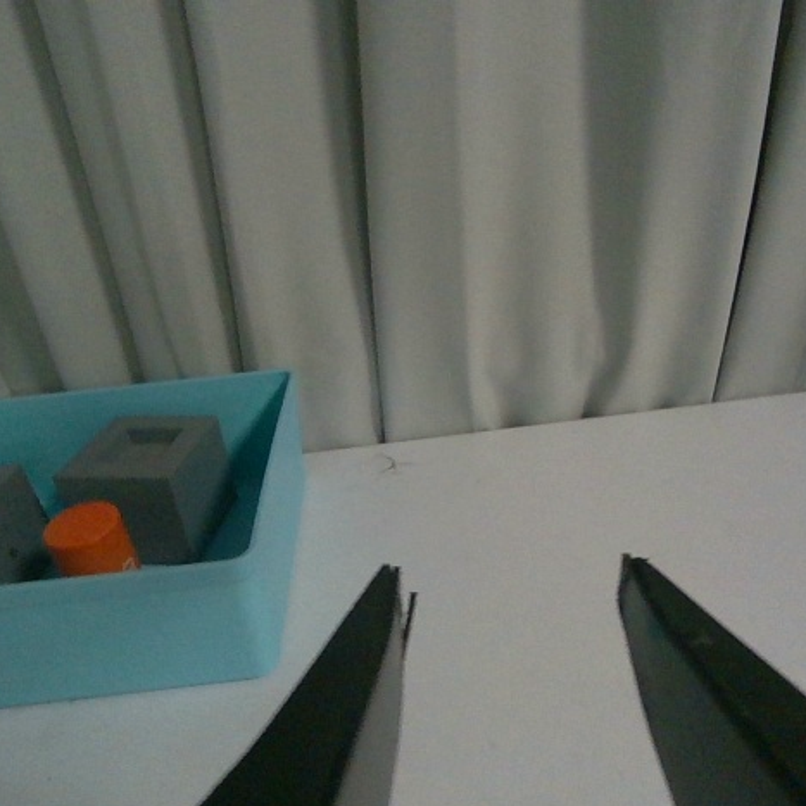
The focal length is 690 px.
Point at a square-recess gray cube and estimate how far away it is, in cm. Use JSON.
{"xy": [159, 466], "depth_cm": 48.7}
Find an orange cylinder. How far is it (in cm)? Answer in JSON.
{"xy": [87, 539], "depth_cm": 43.0}
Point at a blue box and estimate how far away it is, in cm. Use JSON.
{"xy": [202, 622], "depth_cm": 39.4}
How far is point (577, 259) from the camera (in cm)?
59.4
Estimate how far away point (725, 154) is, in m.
0.527
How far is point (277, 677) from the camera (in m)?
0.434
